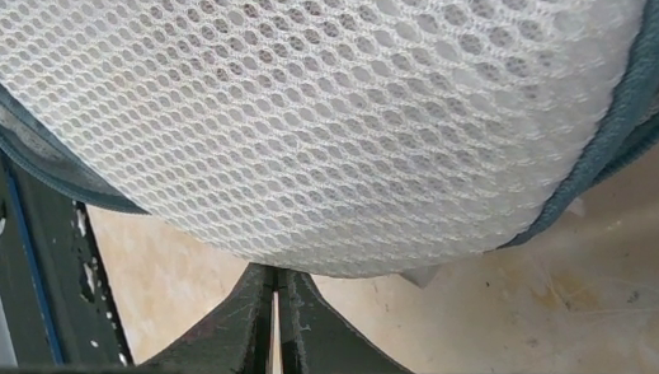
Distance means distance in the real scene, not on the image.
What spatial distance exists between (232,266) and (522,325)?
0.114 meters

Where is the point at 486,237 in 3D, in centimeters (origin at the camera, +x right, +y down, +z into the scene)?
(2.8, 0.9, 10.0)

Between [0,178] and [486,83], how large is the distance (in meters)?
0.343

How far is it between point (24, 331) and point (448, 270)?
11.27 inches

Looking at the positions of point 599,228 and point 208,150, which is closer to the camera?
point 208,150

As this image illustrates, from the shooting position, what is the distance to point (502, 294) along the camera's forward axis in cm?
15.5

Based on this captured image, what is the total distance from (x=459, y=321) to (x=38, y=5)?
0.135 metres

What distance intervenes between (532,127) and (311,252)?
51mm

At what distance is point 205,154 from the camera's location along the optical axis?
0.349ft

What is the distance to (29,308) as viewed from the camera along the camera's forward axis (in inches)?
12.64

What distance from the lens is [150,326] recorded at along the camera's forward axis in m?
0.258

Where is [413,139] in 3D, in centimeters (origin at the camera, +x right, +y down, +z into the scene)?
(1.3, -0.8, 8.8)

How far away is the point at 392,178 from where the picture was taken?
0.093 meters

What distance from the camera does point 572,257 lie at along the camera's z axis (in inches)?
5.67

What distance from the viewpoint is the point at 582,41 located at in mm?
71

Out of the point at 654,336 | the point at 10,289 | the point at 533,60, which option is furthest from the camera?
the point at 10,289

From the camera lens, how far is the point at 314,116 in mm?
91

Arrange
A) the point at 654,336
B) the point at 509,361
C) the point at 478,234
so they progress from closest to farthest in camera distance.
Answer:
the point at 478,234, the point at 654,336, the point at 509,361

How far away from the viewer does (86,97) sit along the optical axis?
11.1 cm

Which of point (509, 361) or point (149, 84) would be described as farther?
point (509, 361)

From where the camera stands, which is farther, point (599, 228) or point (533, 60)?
point (599, 228)

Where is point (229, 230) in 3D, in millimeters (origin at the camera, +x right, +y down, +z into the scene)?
(-22, 9, 118)
